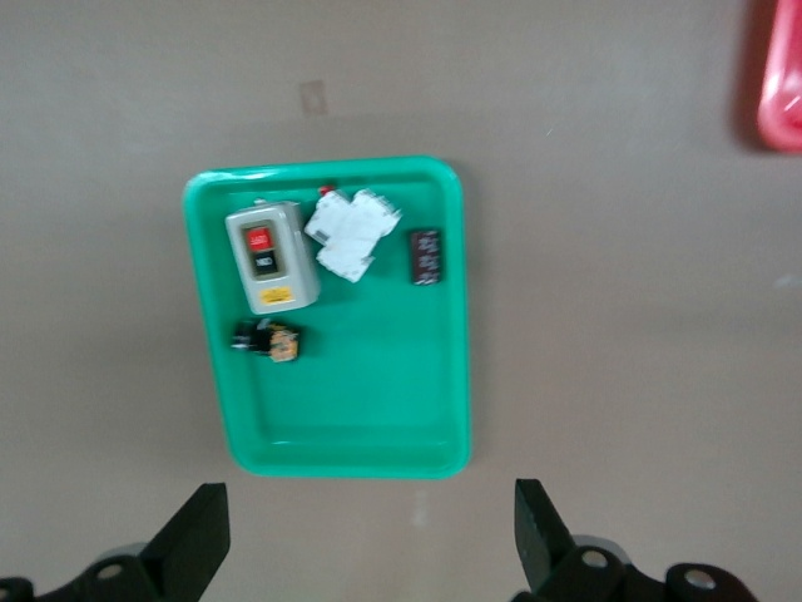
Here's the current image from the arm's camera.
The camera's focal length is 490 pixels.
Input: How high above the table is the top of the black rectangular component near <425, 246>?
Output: The top of the black rectangular component near <425, 246> is 0.9 inches above the table.
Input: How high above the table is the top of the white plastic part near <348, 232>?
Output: Measured up from the table, the highest point of the white plastic part near <348, 232> is at 1.4 inches.
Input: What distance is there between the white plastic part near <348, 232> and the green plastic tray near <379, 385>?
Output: The segment joining the white plastic part near <348, 232> and the green plastic tray near <379, 385> has a length of 6.9 inches.
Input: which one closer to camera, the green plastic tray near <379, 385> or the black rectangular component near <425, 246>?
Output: In the comparison between the green plastic tray near <379, 385> and the black rectangular component near <425, 246>, the closer to the camera is the black rectangular component.
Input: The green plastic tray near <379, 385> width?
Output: The real width of the green plastic tray near <379, 385> is roughly 10.4 inches.
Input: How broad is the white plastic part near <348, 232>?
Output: For the white plastic part near <348, 232>, the width is 2.4 inches.
